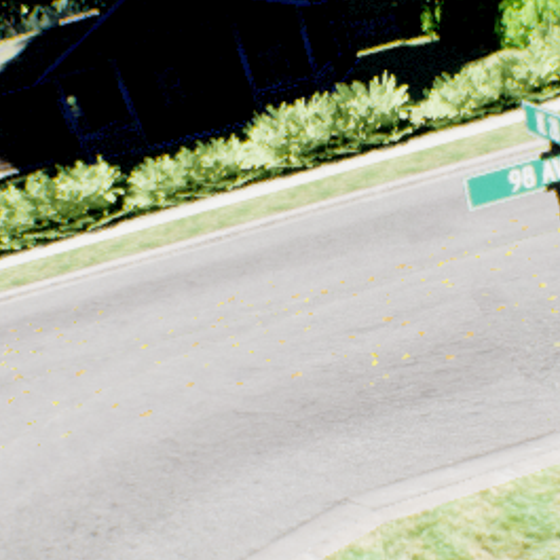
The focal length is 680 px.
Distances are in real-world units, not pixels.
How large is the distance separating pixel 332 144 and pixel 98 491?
36.8ft

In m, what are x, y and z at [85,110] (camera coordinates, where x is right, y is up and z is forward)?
(-8.81, 7.74, 34.17)

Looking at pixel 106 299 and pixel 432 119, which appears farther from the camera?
pixel 432 119

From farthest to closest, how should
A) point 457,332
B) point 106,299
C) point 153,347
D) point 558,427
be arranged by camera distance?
point 106,299
point 153,347
point 457,332
point 558,427

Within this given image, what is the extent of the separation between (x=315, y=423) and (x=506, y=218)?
197 inches

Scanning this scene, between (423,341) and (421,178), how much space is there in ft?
21.2

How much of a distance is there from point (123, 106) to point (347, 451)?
100 ft

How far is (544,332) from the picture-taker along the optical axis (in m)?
6.29

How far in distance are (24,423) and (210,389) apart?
2.33 meters

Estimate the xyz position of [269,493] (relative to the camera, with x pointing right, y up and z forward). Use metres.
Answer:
(-0.06, -1.74, 5.40)

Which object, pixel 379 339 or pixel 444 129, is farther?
pixel 444 129

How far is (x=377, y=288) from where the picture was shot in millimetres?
8603

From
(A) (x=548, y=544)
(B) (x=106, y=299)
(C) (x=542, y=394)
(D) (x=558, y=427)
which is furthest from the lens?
(B) (x=106, y=299)

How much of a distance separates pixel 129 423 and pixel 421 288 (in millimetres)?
3699

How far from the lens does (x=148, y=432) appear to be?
23.0 feet

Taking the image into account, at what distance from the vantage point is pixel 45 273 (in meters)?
14.3

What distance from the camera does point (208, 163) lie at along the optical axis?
655 inches

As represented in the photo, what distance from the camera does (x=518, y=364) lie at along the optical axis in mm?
5961

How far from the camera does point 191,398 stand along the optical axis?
7404 mm

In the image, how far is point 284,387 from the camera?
22.8 ft

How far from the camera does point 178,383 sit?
7848 millimetres

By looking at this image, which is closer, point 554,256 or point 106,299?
point 554,256

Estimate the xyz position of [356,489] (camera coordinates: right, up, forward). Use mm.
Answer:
(602, -1627, 5077)
